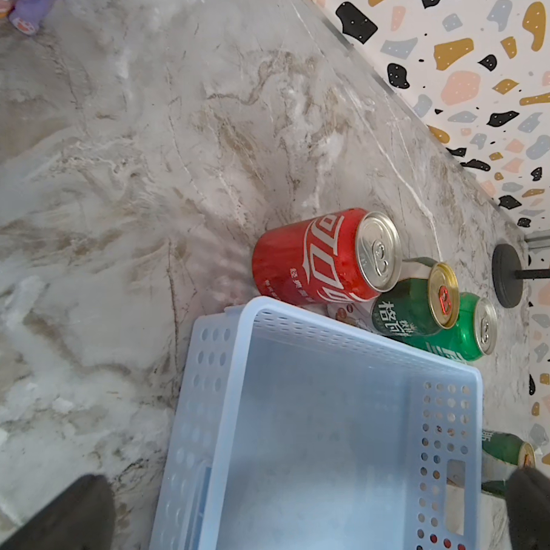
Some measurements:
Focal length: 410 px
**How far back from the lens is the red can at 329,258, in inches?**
about 11.3 in

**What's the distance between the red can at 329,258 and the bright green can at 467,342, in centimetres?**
about 18.7 cm

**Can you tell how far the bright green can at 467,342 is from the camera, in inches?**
about 15.3 in

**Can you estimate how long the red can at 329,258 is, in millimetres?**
about 120 mm

